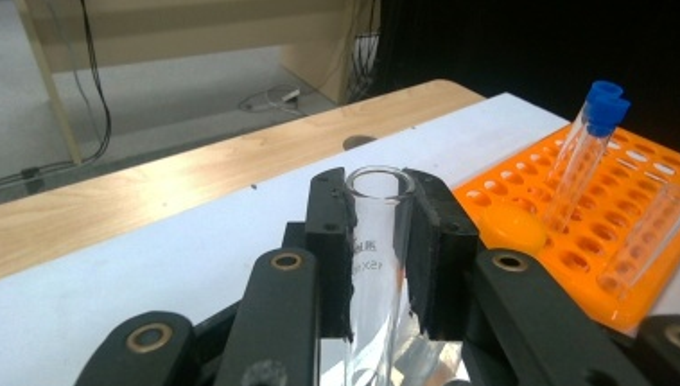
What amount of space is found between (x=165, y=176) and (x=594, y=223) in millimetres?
341

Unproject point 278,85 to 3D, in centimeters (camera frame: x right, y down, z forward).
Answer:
(-32.6, -57.5, 208.2)

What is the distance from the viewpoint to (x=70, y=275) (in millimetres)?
234

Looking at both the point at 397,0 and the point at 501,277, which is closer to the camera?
the point at 501,277

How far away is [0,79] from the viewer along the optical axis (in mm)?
1800

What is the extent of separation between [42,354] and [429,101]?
1.603 ft

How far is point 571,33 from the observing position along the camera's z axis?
1.008 metres

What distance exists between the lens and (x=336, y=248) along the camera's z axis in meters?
0.079

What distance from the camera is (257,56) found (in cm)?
233.8

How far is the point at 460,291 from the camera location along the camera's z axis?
3.14 inches

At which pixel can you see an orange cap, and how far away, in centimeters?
(512, 227), 23.2 centimeters

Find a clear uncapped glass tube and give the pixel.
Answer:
(372, 270)

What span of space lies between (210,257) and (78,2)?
1244 millimetres

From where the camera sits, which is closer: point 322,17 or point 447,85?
point 447,85

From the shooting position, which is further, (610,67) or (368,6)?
(368,6)

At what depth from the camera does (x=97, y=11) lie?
1164 mm

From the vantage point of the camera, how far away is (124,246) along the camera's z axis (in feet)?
0.841

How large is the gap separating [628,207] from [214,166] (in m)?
0.343

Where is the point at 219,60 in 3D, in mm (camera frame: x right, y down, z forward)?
(-694, -766, 2240)
